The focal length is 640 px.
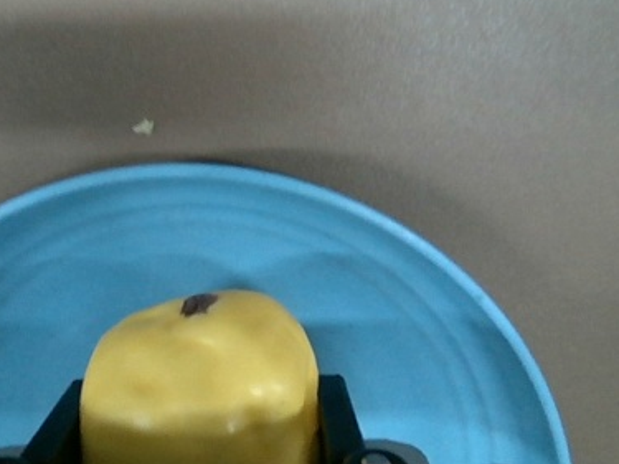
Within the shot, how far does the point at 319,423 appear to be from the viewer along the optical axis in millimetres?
142

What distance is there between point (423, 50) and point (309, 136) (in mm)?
37

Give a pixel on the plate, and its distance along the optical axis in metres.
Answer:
(48,274), 0.167 metres

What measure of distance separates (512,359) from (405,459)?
46 mm

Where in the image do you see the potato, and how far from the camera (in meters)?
[198,440], 0.125 meters

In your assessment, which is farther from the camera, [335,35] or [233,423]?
[335,35]

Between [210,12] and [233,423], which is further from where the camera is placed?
[210,12]

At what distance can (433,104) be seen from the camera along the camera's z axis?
0.168 meters

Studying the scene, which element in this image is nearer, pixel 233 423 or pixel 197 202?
pixel 233 423

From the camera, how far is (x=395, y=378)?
0.182 m

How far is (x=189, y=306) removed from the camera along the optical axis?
0.142m

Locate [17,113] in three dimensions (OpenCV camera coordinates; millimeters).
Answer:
(-79, -32, 164)

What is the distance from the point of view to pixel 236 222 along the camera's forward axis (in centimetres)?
16.6

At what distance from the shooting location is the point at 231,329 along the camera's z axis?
13.7 cm

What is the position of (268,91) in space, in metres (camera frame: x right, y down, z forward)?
(-0.011, -0.037, 0.165)

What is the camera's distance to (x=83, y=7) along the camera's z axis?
0.157 meters

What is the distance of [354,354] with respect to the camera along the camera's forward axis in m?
0.181

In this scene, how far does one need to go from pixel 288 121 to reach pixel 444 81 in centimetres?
4.2
